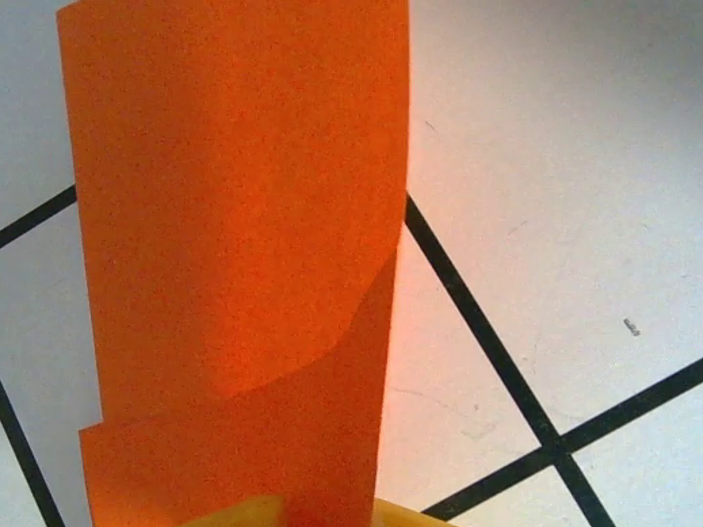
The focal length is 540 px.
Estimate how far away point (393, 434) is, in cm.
10.8
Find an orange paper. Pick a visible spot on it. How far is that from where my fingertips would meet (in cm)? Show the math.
Where the fingertips would meet: pixel (317, 523), depth ≈ 9.4 cm
Orange paper: pixel (240, 128), depth ≈ 11.2 cm
Forward = object depth - fingertip depth = 11.2 - 9.4 = 1.8 cm
Right of the fingertips ≈ -1.6 cm
Down from the fingertips ≈ -7.6 cm
Straight-line distance = sqrt(forward^2 + right^2 + down^2) = sqrt(1.8^2 + (-1.6)^2 + (-7.6)^2) = 8.0 cm
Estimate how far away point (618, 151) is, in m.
0.108
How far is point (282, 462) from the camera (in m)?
0.102
